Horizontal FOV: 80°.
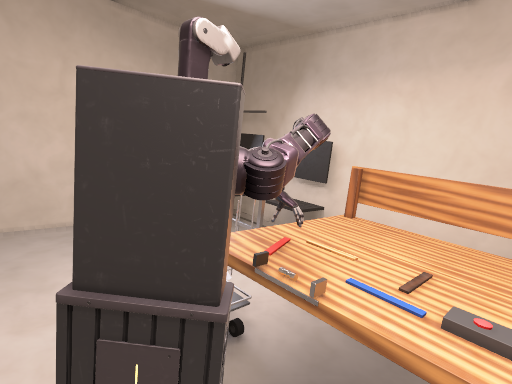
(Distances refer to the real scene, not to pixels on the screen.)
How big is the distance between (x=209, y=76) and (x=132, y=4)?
1.291 metres

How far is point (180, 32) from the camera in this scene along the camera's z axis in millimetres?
593

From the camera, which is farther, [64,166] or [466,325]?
[64,166]

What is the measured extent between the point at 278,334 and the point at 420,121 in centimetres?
228.3

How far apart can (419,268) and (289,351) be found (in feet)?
3.391

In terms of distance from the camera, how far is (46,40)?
10.036 feet

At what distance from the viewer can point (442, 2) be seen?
263.7 cm

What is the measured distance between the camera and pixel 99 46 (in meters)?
3.386

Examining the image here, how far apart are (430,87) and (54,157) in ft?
12.611

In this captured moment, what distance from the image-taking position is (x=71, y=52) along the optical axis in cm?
322.0

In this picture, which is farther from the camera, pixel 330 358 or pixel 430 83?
pixel 430 83

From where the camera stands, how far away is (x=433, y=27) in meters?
2.750

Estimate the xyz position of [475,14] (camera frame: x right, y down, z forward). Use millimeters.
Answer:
(1815, -1468, 2525)

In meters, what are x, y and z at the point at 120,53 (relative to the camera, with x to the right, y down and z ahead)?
(-1.573, -1.608, 3.545)

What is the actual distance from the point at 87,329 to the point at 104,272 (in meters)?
0.092

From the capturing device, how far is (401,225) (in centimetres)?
300.6

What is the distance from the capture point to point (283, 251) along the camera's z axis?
1130mm

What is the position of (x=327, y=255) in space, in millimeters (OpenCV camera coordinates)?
(267, 237, 1141)

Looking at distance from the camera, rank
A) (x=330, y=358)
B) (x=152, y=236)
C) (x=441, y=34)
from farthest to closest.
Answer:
(x=441, y=34), (x=330, y=358), (x=152, y=236)

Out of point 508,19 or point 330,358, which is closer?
point 330,358

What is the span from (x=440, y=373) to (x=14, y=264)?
299.4 centimetres

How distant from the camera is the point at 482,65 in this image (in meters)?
2.503

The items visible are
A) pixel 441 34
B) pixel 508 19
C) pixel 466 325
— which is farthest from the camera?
pixel 441 34
